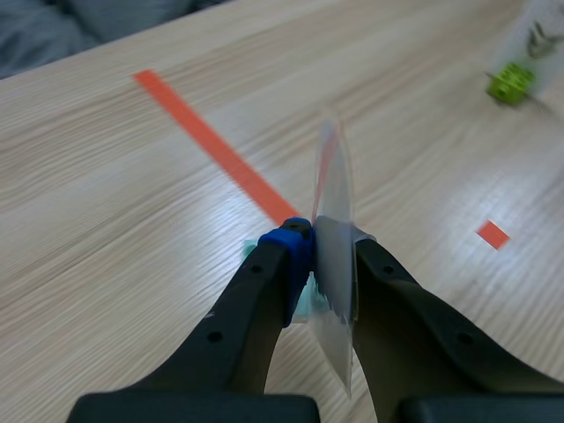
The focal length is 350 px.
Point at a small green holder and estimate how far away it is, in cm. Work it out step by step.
Position in the image: (511, 84)
Edges: (495, 75), (527, 92)
Apparent size = sqrt((527 - 495)^2 + (92 - 75)^2) = 36 px
Real size ≈ 3.4 cm
Distance from the camera = focal length * real size / apparent size = 350 * 3.4 / 36 = 33.1 cm
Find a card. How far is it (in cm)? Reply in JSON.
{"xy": [335, 264], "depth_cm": 10.6}
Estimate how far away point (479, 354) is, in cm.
6.1
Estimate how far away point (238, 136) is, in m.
0.30
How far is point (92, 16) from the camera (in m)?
0.45
